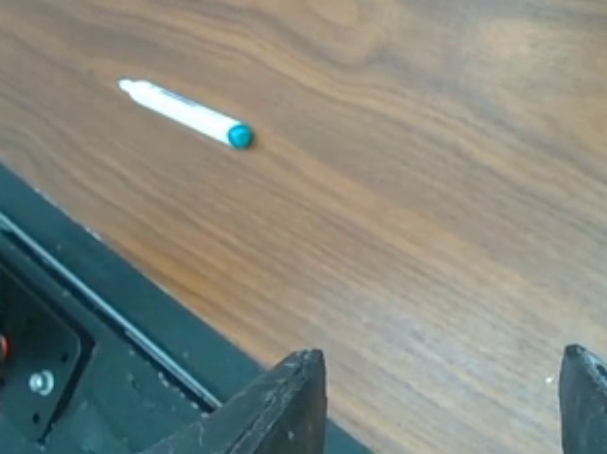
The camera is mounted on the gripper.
| point x=194, y=321 distance from lens | 43.7 cm. |
| point x=266, y=200 distance from lens | 42.0 cm. |
| distant one of point x=120, y=430, point x=445, y=150 | Point x=120, y=430. |
